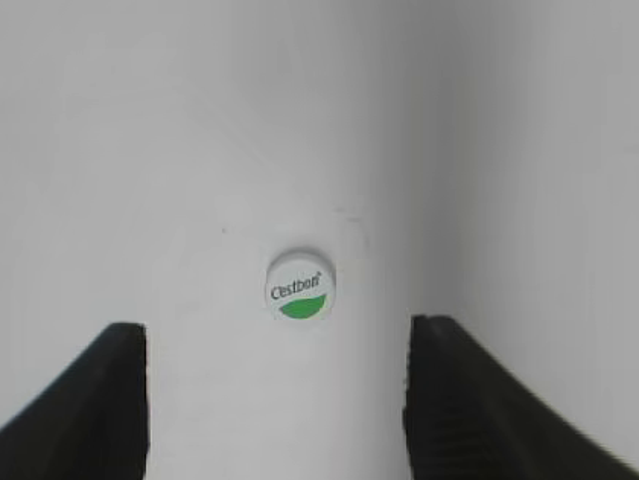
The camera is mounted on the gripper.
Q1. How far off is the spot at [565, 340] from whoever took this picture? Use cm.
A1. Somewhere near 33.8 cm.

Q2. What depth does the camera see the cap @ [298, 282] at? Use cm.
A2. That's 32.5 cm.

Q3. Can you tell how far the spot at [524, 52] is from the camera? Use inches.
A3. About 12.4 in.

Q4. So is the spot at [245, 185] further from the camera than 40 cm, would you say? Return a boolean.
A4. false

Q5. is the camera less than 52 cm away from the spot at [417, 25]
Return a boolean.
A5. true

